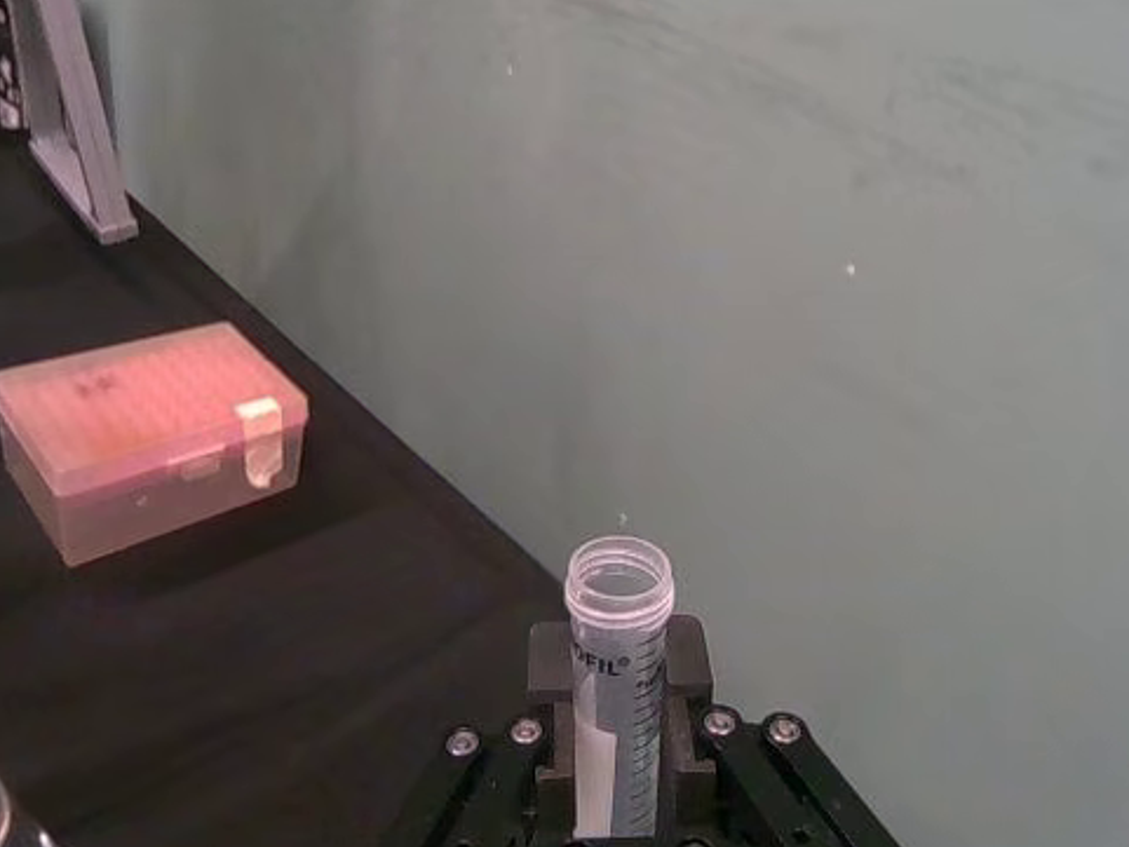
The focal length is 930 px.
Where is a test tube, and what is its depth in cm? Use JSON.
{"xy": [606, 763], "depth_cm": 15.2}
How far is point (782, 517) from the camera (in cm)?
79.0
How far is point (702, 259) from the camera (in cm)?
77.5
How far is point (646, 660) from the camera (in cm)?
14.6
